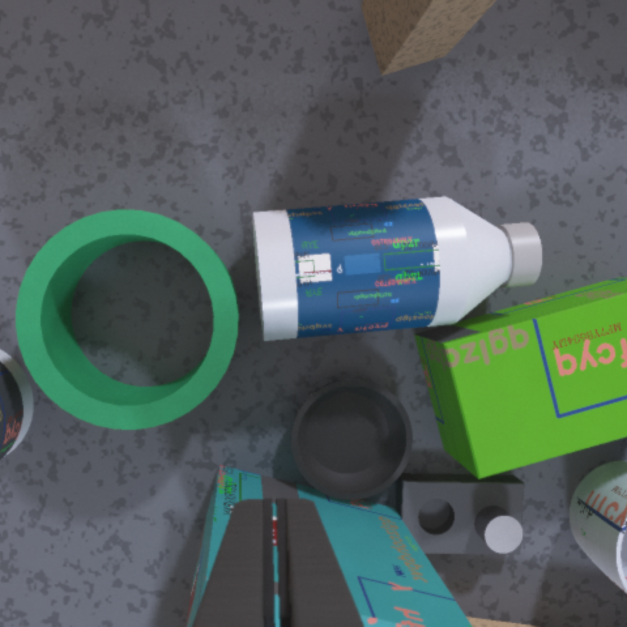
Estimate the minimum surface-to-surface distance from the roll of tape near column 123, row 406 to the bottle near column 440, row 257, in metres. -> 0.011
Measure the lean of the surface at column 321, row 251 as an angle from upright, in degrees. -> 74
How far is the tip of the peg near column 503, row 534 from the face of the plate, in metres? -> 0.014
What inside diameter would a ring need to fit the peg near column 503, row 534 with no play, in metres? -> 0.019
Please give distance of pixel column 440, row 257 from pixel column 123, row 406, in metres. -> 0.153
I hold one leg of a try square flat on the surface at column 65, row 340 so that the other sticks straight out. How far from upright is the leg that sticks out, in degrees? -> 90
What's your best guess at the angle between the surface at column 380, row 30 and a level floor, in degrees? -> 90
